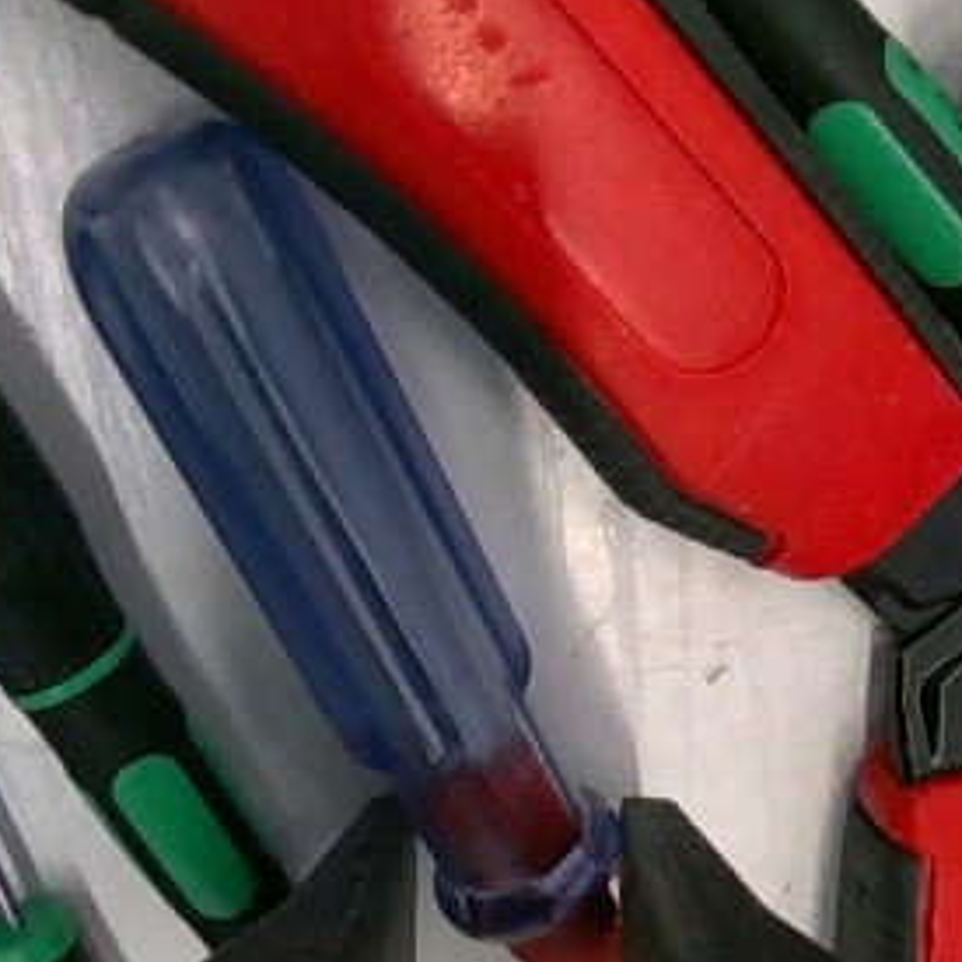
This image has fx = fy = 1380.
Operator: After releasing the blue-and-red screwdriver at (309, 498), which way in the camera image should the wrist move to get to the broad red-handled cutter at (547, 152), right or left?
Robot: Right
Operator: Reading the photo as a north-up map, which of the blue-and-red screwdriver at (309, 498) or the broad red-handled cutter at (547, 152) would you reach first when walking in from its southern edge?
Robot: The blue-and-red screwdriver
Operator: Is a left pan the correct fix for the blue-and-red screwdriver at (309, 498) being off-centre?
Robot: Yes
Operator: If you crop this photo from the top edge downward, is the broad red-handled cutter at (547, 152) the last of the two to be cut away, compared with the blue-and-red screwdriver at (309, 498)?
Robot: No
